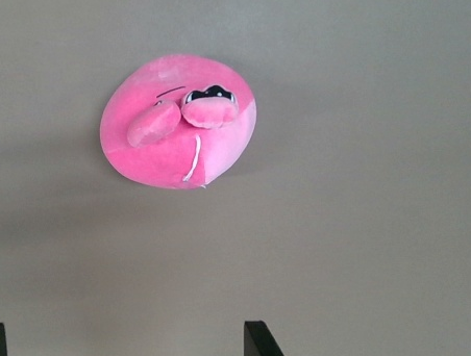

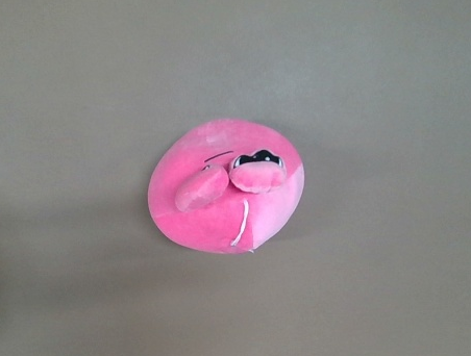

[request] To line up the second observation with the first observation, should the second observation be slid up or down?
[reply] up
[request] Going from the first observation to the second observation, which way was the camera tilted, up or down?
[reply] up
